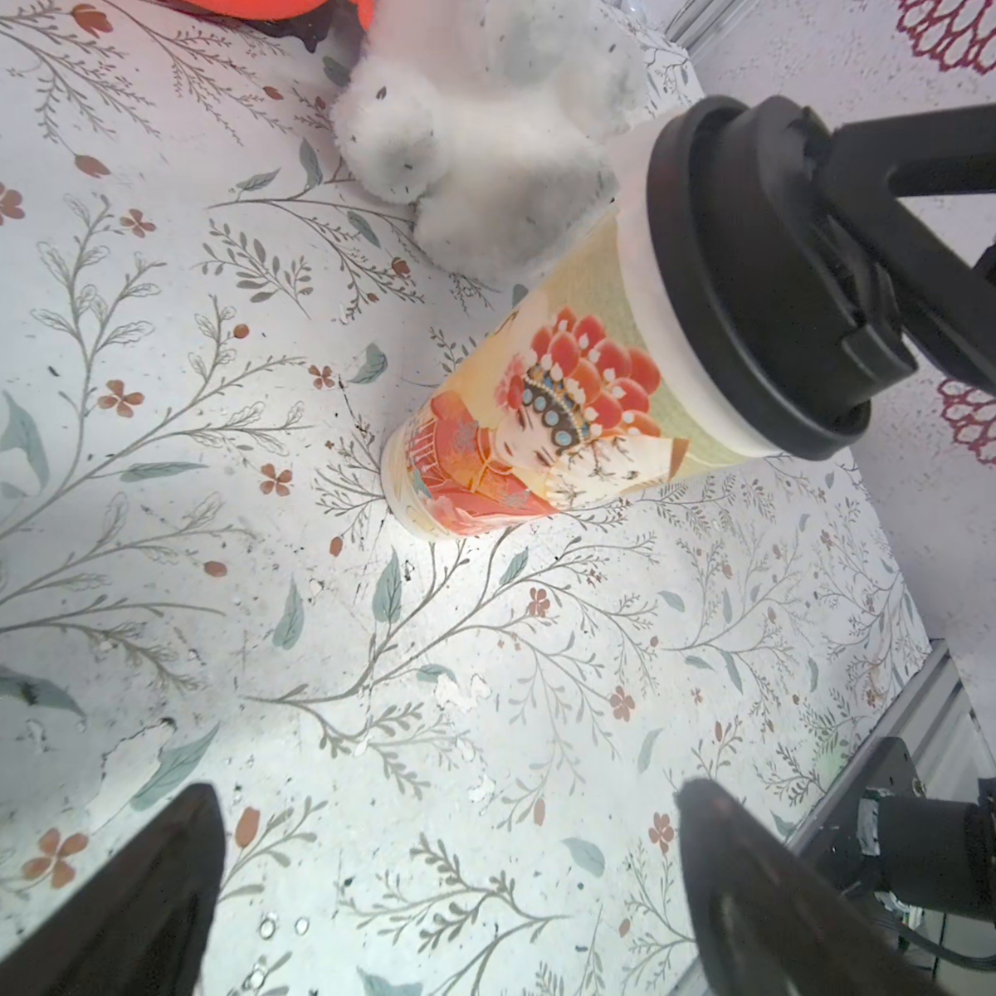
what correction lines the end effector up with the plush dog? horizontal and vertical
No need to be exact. Right by 1 cm; up by 12 cm.
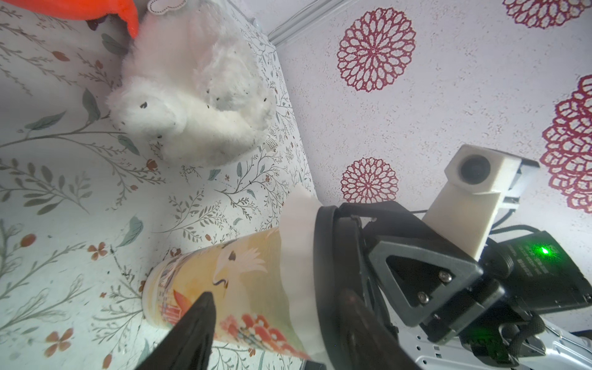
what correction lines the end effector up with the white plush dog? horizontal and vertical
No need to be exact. Left by 9 cm; up by 7 cm.
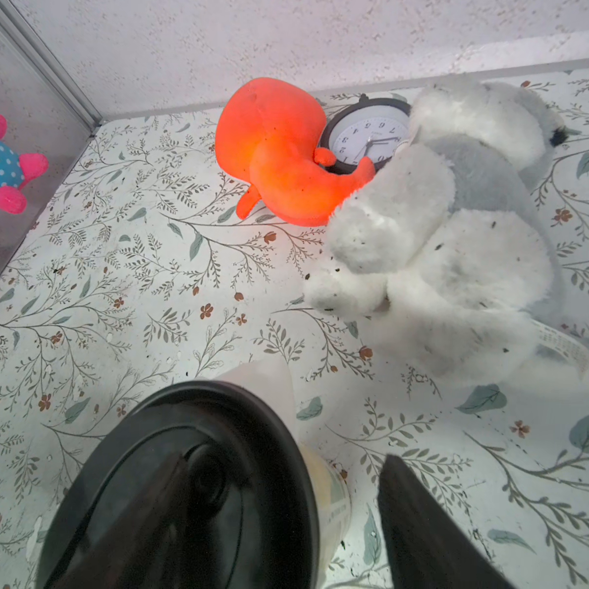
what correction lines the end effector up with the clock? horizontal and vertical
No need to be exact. Right by 9 cm; up by 7 cm.
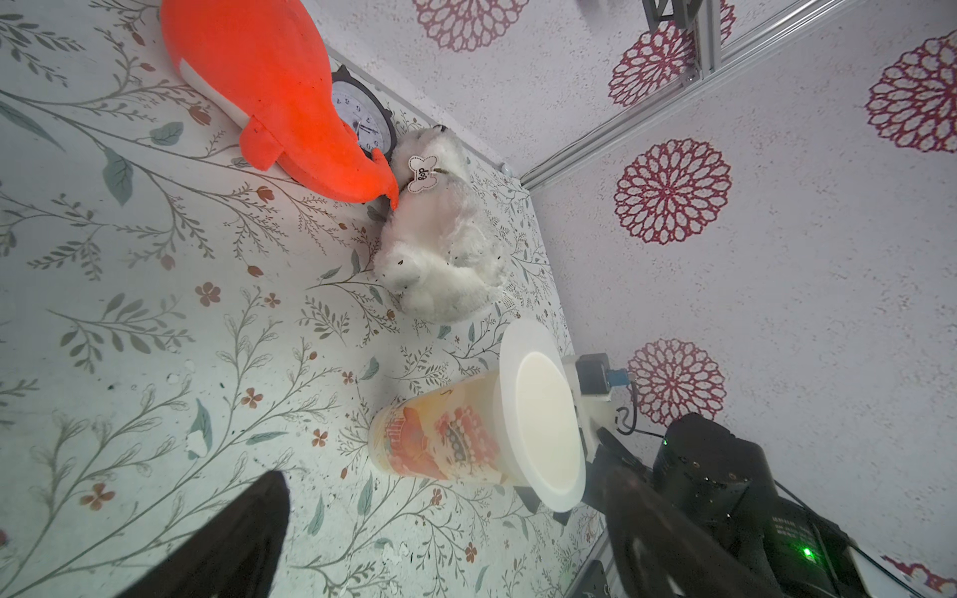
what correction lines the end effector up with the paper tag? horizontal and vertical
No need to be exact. Left by 3 cm; up by 3 cm.
